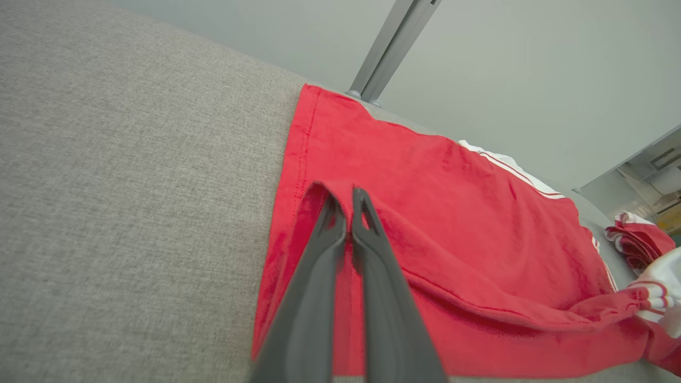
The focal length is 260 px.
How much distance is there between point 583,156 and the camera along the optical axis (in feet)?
2.80

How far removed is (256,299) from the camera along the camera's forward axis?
12.2 cm

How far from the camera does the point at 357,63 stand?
566 millimetres

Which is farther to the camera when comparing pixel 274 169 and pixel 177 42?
pixel 177 42

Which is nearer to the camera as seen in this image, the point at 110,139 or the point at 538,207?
the point at 110,139

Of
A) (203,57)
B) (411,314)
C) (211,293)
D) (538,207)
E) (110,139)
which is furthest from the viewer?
(538,207)

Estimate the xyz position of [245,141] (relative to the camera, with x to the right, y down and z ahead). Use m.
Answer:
(-0.068, -0.028, 0.181)

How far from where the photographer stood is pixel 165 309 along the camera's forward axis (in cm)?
10.5

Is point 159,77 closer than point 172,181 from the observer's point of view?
No

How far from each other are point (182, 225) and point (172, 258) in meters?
0.02

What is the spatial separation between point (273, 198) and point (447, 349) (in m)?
0.14

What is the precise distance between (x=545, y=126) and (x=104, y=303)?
3.160ft

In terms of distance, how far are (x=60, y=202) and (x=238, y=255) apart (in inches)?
3.28

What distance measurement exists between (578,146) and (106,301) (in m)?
1.13

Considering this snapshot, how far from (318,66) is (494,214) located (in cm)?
46.2

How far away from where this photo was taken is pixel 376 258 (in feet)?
0.24

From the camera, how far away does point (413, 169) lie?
0.798 feet

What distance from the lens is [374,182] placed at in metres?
0.21

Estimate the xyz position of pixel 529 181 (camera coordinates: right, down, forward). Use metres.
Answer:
(0.264, 0.000, 0.359)

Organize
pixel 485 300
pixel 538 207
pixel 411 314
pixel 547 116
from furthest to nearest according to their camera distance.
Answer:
1. pixel 547 116
2. pixel 538 207
3. pixel 485 300
4. pixel 411 314

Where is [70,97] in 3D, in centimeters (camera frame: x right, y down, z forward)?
(-16.2, -5.0, 14.4)

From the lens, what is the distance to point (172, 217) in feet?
0.42

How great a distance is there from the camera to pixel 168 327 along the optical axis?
0.10m
